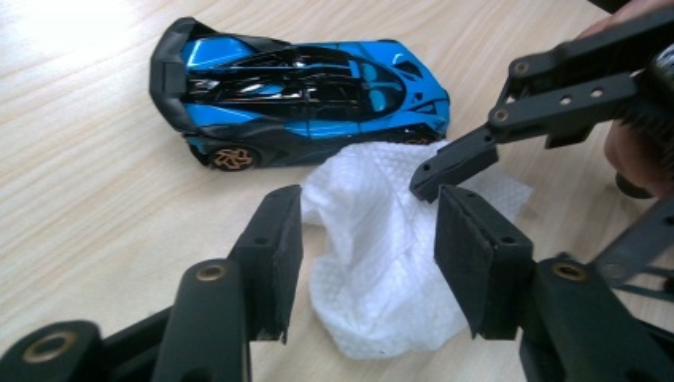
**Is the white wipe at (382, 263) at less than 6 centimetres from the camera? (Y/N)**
N.

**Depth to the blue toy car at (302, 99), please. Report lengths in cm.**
16 centimetres.

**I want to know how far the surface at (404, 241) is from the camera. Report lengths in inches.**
6 inches.

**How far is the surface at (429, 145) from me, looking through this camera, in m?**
0.17 metres.

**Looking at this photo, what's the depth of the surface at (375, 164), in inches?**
6 inches.

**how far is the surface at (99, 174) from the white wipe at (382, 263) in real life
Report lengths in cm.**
13 centimetres.

